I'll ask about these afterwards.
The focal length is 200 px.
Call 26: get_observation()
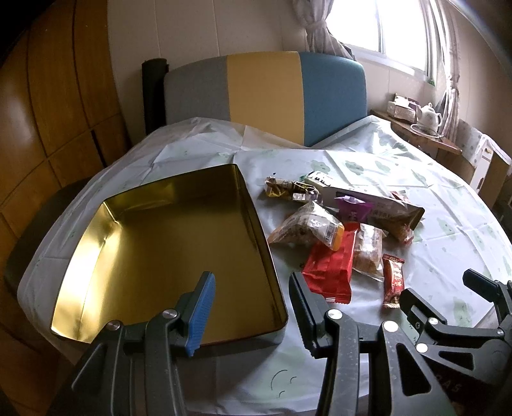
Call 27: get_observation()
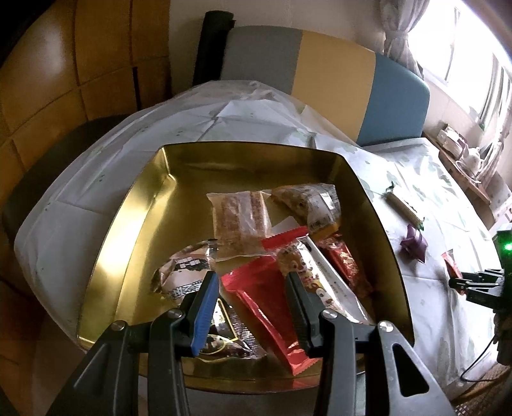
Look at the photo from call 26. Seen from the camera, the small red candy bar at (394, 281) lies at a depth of 19 cm.
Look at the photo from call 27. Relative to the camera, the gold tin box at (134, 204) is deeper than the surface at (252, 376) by 7 cm.
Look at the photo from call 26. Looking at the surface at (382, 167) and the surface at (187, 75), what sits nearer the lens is the surface at (382, 167).
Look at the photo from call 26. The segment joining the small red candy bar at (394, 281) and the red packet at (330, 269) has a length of 9 cm.
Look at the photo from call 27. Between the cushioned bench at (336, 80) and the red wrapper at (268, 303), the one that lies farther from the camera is the cushioned bench.
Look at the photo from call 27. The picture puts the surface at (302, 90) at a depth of 75 cm.
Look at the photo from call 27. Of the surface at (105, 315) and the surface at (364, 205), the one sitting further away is the surface at (364, 205).
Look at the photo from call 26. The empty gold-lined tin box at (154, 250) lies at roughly 27 cm from the camera.
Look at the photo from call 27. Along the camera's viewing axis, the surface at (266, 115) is 50 cm out.
